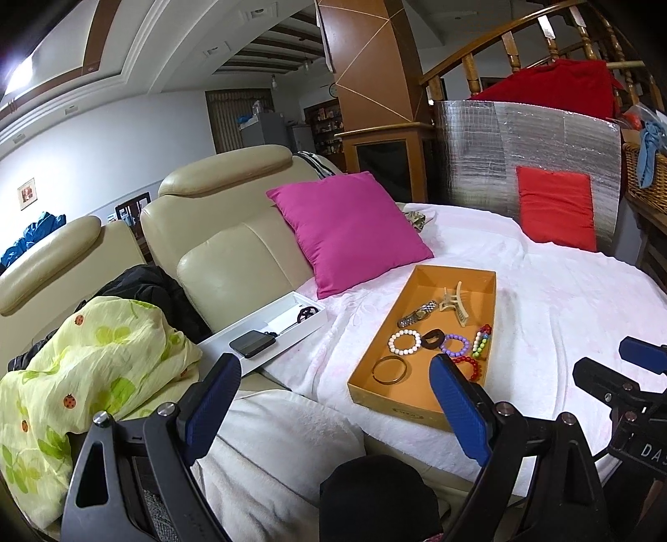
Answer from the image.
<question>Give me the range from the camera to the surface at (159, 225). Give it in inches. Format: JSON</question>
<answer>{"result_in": 24.5}</answer>
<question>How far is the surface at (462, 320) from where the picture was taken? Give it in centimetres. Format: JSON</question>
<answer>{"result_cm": 47.0}</answer>
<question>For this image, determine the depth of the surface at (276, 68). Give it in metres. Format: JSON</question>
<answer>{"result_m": 3.382}</answer>
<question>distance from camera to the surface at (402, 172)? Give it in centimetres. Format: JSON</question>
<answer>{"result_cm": 111.5}</answer>
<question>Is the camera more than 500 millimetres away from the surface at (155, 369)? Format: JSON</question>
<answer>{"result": false}</answer>
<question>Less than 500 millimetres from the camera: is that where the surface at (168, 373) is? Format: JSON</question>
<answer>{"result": true}</answer>
